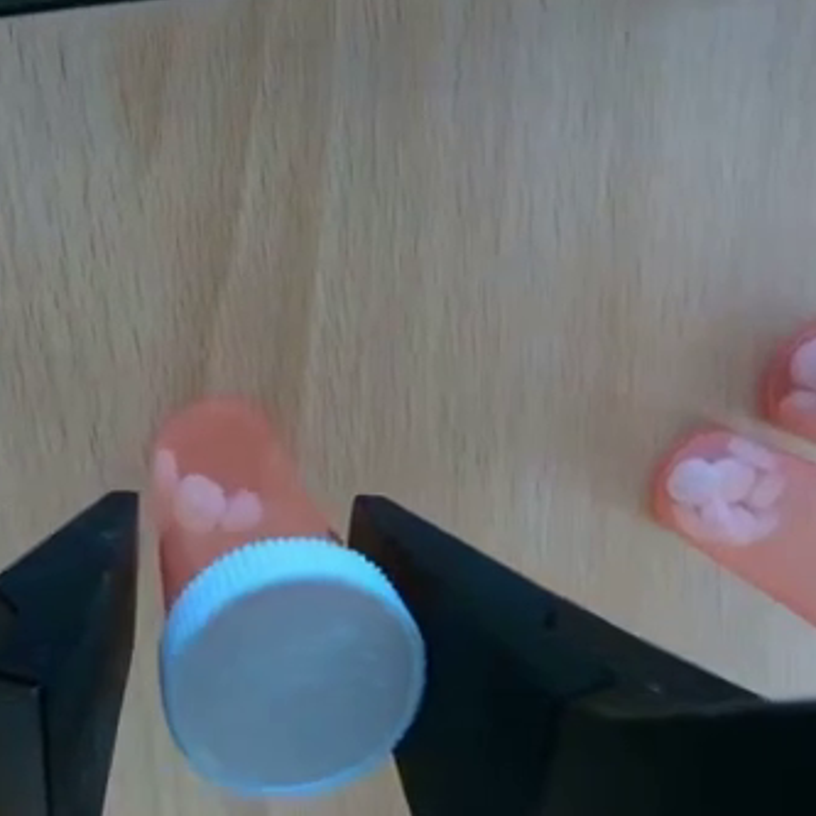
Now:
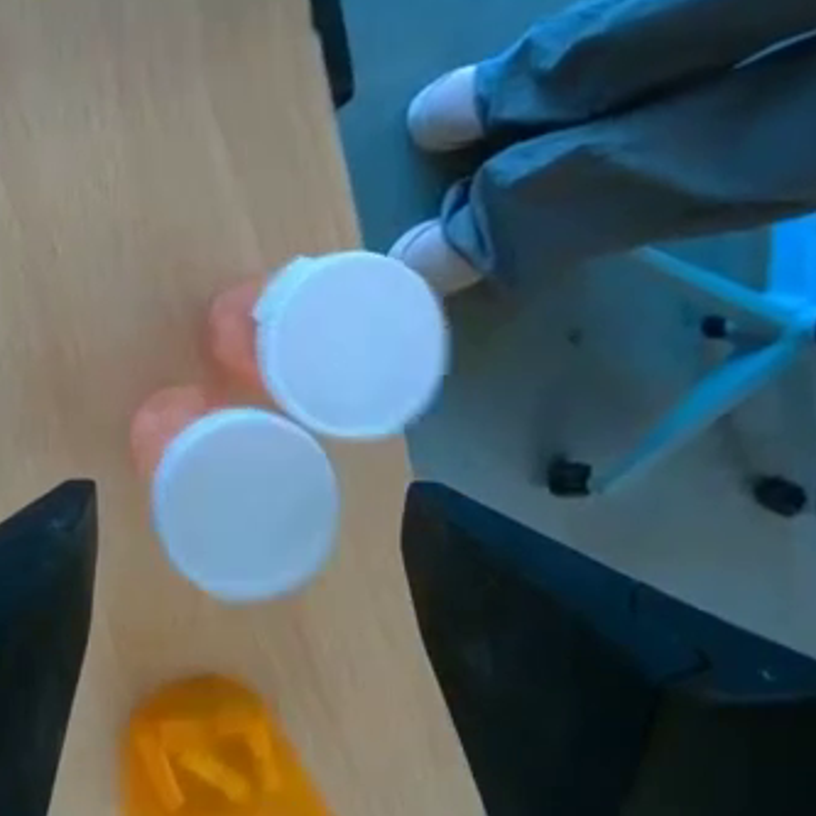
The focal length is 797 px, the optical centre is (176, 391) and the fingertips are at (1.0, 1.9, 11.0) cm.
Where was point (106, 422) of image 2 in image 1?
[636, 468]
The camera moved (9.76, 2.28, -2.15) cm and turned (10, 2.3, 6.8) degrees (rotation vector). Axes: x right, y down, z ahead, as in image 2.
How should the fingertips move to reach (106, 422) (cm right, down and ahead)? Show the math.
Match in image 1: (636, 468)
Lens distortion: small
Without the rotation = (636, 468) rotated by (-10, -2.3, -6.8) degrees = (620, 554)
Shift in x = 620 - 106 = 514 px
Pixels from centre = 620 - 176 = 444 px
Depth = (focal length * move right - pixels from centre * move ahead) / shift = (797 * 9.76 - 444 * (-2.15)) / 514 = (7778.72 - (-954.6)) / 514 = 8733.32 / 514 = 17.0 cm
Right of the camera = (x - centre x) * depth / focal length = (106 - 176) * 17.0 / 797 = -1.5 cm
Down from the camera = (y - centre y) * depth / focal length = (422 - 391) * 17.0 / 797 = 0.7 cm
Offset = (right, down, depth) - fingertips = (-1.5, 0.7, 17.0) - (1.0, 1.9, 11.0) = (-2.5, -1.2, 6.0) cm
Between the fingers? no
